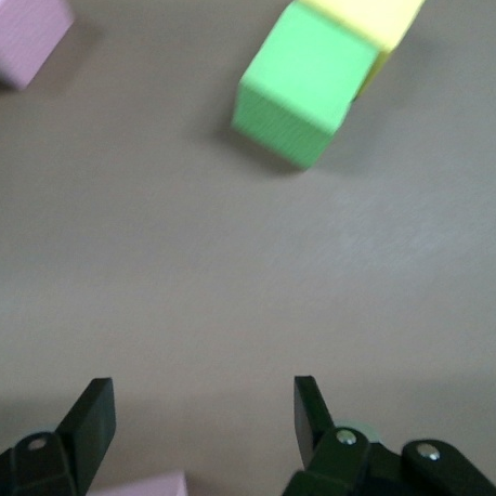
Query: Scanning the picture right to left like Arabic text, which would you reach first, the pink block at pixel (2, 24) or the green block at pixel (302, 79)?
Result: The green block
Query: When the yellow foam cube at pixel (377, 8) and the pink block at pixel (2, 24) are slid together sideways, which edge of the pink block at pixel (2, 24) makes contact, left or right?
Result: Right
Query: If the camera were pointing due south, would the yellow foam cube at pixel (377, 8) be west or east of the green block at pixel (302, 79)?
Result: West
